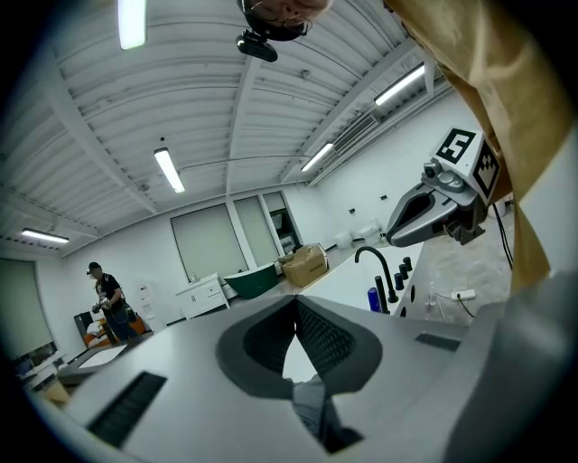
### Is pixel column 395, row 201 in excess of 2 metres from the lens?
Yes.

### I'd like to know which is nearer the camera: pixel column 326, row 278 or pixel column 259, row 122.
Pixel column 326, row 278.

### If you measured from the camera, would pixel column 170, row 246 or pixel column 378, row 260 be closer?
Pixel column 378, row 260.

